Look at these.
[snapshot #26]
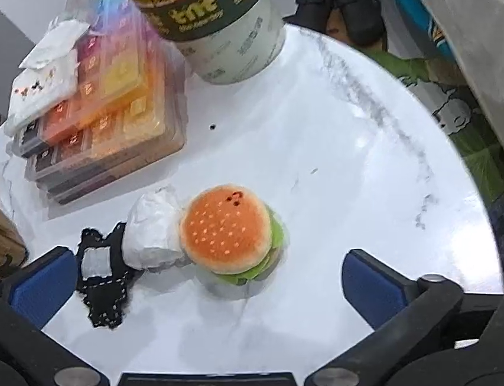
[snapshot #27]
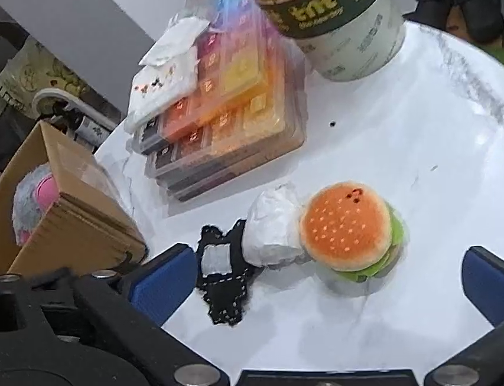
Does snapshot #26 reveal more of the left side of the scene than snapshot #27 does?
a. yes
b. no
b
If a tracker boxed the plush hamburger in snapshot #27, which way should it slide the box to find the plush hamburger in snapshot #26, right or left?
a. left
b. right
a
